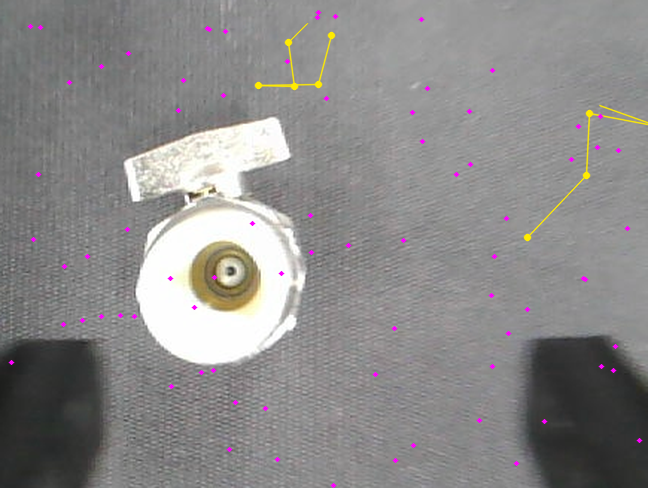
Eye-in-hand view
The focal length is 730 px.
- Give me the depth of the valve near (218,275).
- 184mm.
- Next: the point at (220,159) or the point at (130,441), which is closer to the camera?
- The point at (220,159).
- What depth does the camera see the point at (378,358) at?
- 259mm.
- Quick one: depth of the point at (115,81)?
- 251mm.
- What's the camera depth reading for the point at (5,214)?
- 251mm.
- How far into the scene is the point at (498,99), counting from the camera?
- 256mm.
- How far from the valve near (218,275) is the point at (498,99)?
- 128mm.
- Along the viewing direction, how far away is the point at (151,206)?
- 253mm.
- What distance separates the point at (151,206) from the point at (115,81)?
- 45mm.
